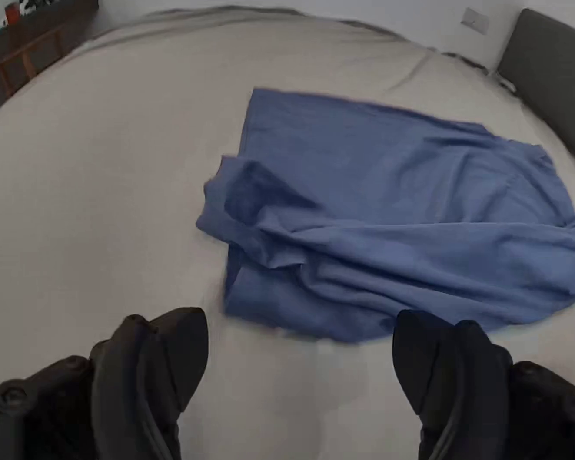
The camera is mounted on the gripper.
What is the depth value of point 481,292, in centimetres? 16.3 centimetres
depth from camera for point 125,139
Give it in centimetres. 25.5 centimetres
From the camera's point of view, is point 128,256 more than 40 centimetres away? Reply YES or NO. NO
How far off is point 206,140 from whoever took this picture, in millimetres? 263 millimetres
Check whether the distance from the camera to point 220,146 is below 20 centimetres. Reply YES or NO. NO
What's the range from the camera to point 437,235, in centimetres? 17.8 centimetres
